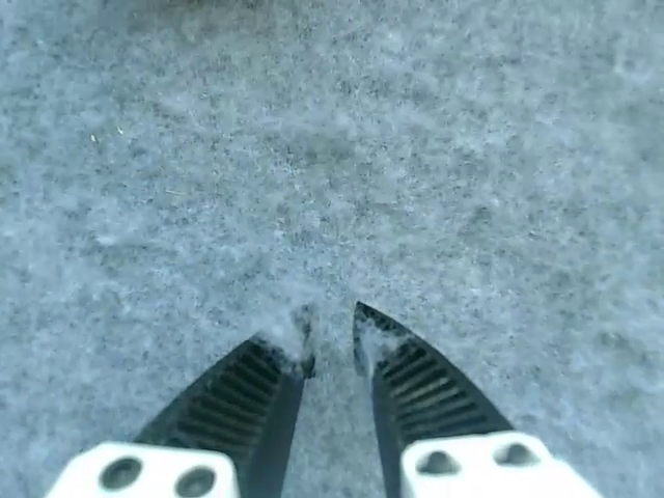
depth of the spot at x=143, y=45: 14.3 cm
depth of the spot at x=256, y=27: 14.2 cm
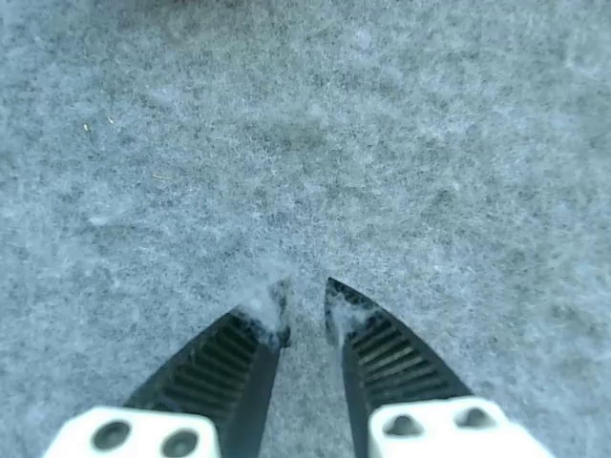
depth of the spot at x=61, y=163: 14.2 cm
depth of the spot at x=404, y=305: 13.2 cm
